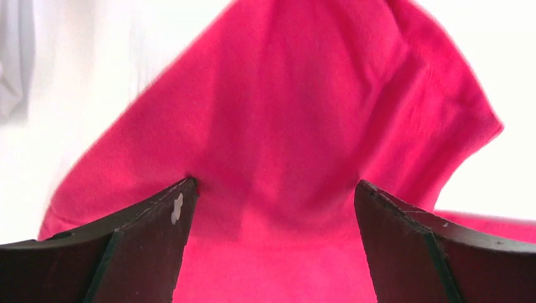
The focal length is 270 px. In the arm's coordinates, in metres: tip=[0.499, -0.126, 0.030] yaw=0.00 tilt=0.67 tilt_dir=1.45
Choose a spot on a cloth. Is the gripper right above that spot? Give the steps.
Cloth: at (320, 96)
Going straight down, the gripper lands at: (271, 184)
Gap right in the picture ≈ 0.026 m
Gap up in the picture ≈ 0.049 m
Picture right, in the arm's axes = (cos(yaw), sin(yaw)) = (cos(0.00), sin(0.00)) = (1.000, 0.000)
Picture up, in the arm's axes = (-sin(yaw), cos(yaw)) = (0.000, 1.000)
Move = gap right · picture right + gap up · picture up = 0.026 · (1.000, 0.000) + 0.049 · (0.000, 1.000) = (0.026, 0.049) m
Target = tip + move = (0.499, -0.126) + (0.026, 0.049) = (0.525, -0.077) m
Length of the move = √(0.026² + 0.049²) = 0.055 m
Lined up (within 0.02 m)? 0.055 ≥ 0.02, so no
